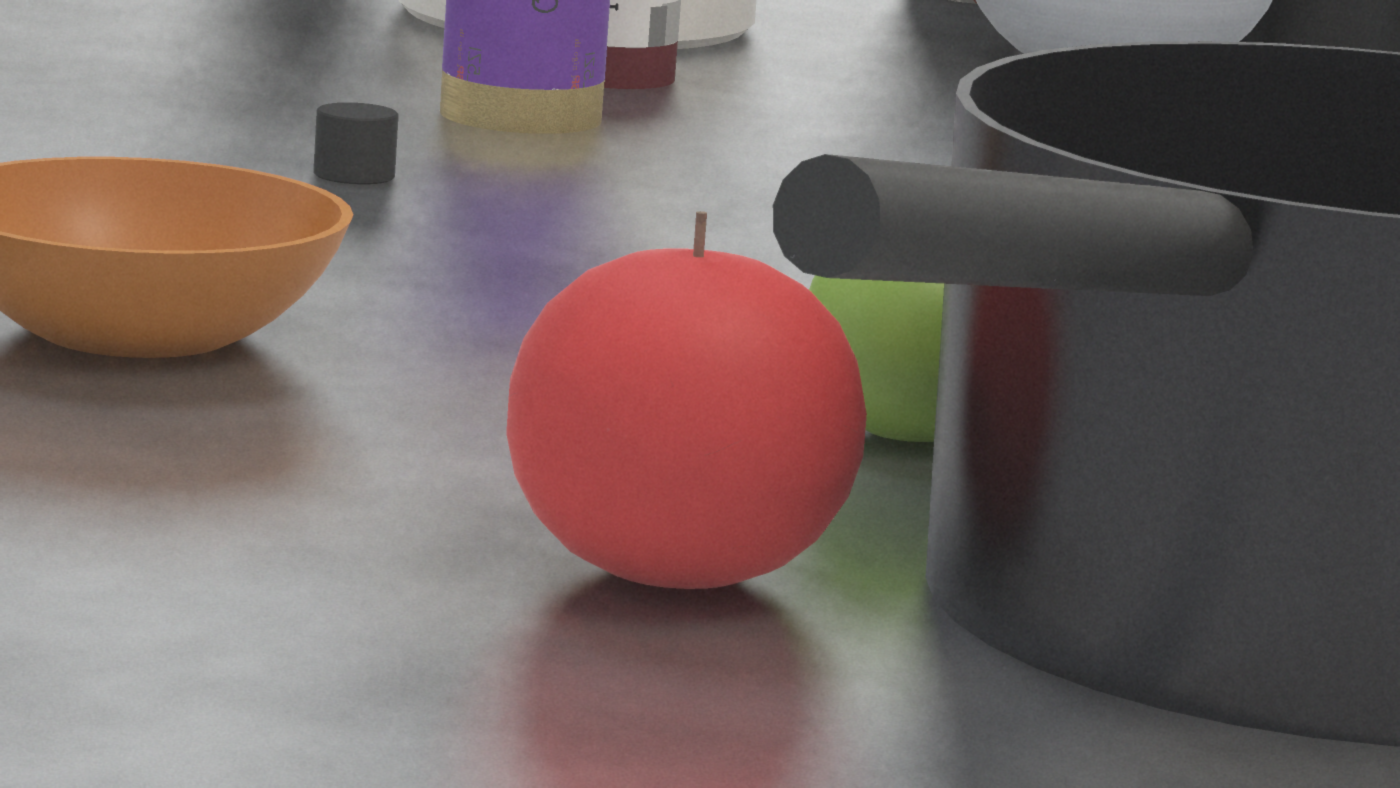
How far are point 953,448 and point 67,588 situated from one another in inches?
7.91

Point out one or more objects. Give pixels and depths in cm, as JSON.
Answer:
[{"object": "cylinder", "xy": [355, 143], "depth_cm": 141.8}]

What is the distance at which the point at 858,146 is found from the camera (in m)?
1.537

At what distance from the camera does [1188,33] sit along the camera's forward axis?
5.460ft

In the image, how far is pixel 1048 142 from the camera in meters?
1.096

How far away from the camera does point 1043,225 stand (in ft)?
2.808

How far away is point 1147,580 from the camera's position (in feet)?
3.194

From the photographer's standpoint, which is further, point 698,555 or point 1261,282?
point 698,555

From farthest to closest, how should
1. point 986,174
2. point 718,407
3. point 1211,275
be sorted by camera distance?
point 718,407, point 1211,275, point 986,174

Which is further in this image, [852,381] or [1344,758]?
[852,381]

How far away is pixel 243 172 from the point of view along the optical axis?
4.140 feet

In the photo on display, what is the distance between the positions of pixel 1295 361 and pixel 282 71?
0.706 m

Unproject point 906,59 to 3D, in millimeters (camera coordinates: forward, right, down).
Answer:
(1700, 77, -125)

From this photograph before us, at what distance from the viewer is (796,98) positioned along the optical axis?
1.611 m

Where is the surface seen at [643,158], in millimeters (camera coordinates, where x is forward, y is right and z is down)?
(1492, -19, -78)

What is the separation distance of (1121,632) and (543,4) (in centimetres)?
57.5

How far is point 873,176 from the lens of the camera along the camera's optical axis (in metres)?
0.800

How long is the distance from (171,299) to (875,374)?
183mm
